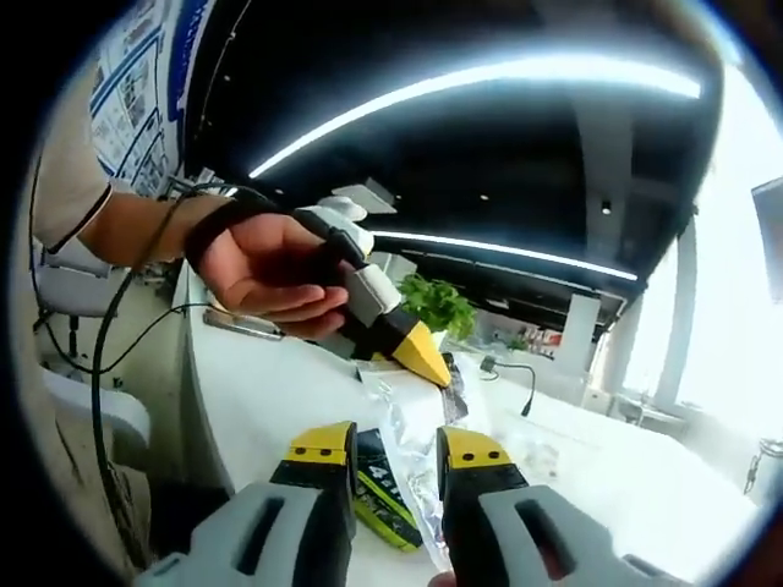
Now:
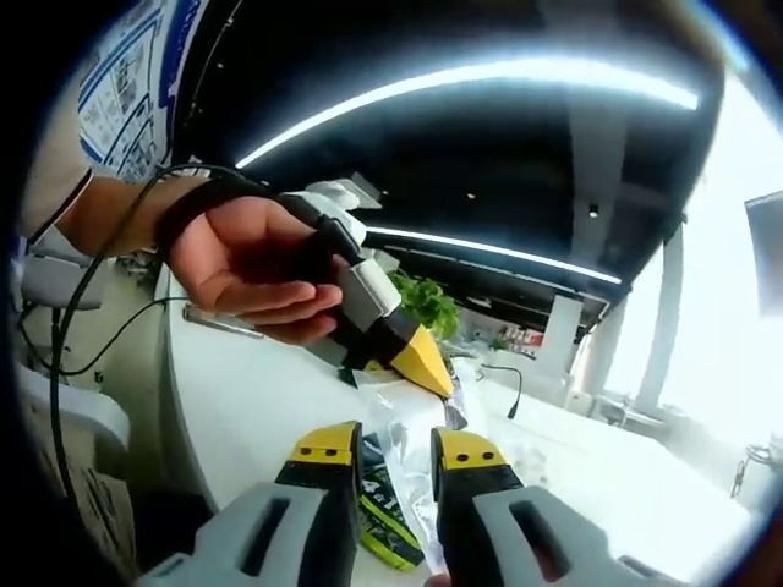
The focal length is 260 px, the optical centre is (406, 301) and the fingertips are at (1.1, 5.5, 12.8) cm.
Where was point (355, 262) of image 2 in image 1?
[359, 267]
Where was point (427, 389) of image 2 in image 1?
[425, 379]
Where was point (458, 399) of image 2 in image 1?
[459, 390]
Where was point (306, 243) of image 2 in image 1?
[317, 252]
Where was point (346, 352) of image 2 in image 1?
[354, 346]
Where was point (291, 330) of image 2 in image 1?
[306, 326]
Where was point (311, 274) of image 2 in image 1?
[321, 278]
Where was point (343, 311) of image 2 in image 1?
[349, 309]
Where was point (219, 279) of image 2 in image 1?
[243, 284]
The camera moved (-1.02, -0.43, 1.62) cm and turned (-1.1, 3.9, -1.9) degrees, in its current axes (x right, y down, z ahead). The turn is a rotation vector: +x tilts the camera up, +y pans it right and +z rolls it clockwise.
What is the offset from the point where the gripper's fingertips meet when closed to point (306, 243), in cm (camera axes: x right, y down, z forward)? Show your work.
In image 1: (317, 252)
Lens distortion: small
Without the rotation = (317, 252) rotated by (1.1, -3.9, 1.9) degrees = (298, 242)
Disparity in x = 298 - 306 = -8 px, too small to triangulate
Depth: about 15.1 cm
Right of the camera: about -6.3 cm
Down from the camera: about -3.6 cm
Offset = (right, down, depth) - fingertips = (-6.3, -3.6, 15.1) - (1.1, 5.5, 12.8) = (-7.4, -9.1, 2.3) cm
Between the fingers? no
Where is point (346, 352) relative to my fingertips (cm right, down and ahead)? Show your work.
In image 1: (354, 346)
Lens distortion: too large to triangulate
Depth: about 16.4 cm
Right of the camera = (x - centre x) * depth / focal length = (346 - 406) * 16.4 / 260 = -3.8 cm
Down from the camera = (y - centre y) * depth / focal length = (352 - 301) * 16.4 / 260 = 3.2 cm
Offset = (right, down, depth) - fingertips = (-3.8, 3.2, 16.4) - (1.1, 5.5, 12.8) = (-4.9, -2.3, 3.6) cm
Between the fingers? no
